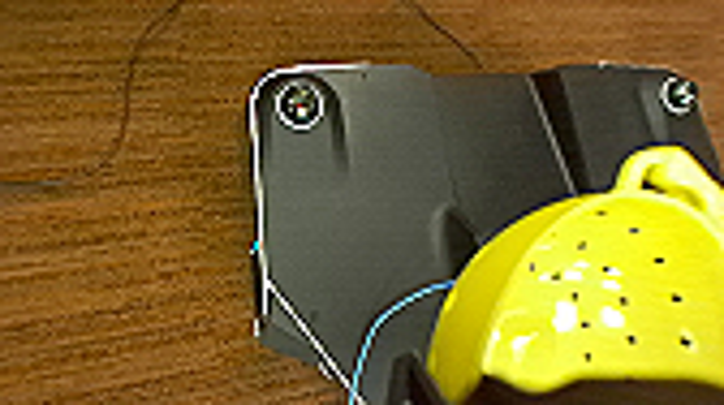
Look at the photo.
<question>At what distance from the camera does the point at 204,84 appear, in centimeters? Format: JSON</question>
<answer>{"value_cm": 72.9}</answer>
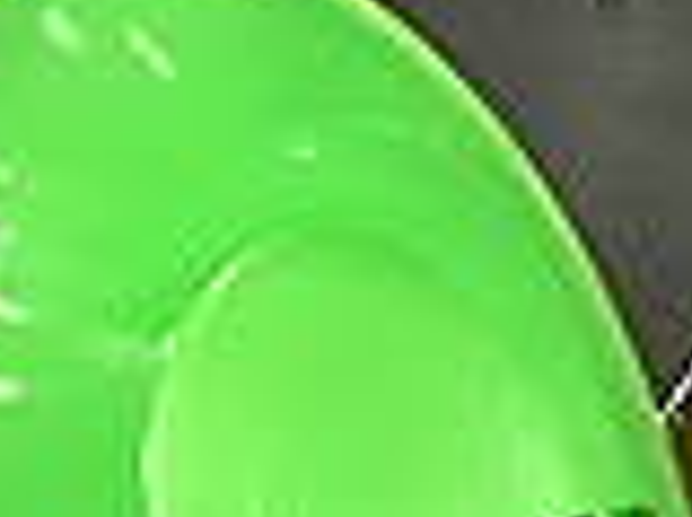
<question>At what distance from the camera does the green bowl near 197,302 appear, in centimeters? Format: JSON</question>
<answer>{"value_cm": 20.4}</answer>
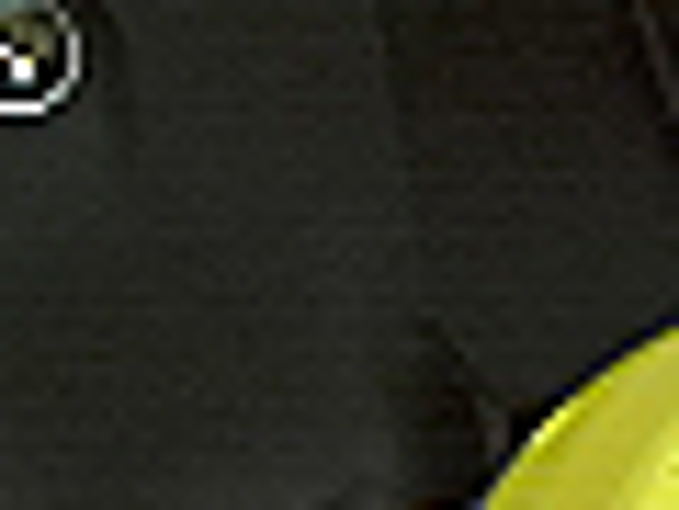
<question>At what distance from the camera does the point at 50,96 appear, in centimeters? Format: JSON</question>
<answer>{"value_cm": 43.7}</answer>
